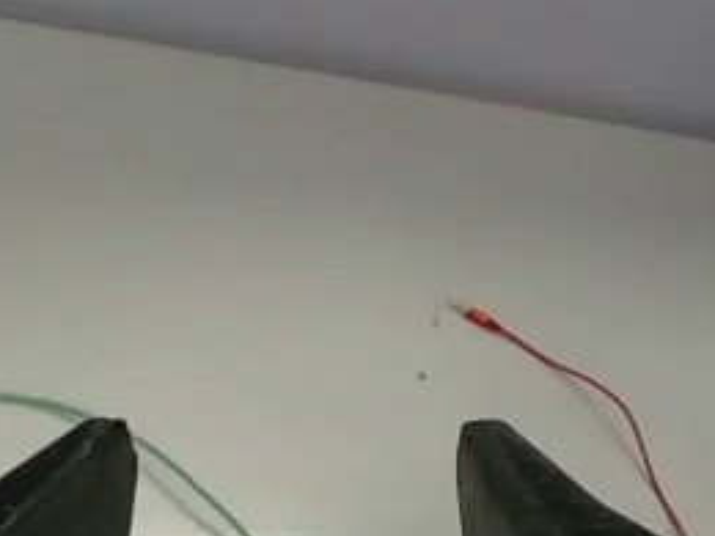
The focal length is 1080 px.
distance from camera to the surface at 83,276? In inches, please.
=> Approx. 21.7 inches
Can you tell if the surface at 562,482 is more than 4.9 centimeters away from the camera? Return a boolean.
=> True
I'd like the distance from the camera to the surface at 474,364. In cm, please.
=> Approx. 66.5 centimeters
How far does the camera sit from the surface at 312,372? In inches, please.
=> Approx. 23.4 inches
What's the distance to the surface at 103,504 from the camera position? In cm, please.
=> Approx. 13.2 centimeters
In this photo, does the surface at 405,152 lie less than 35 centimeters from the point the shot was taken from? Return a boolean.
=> False
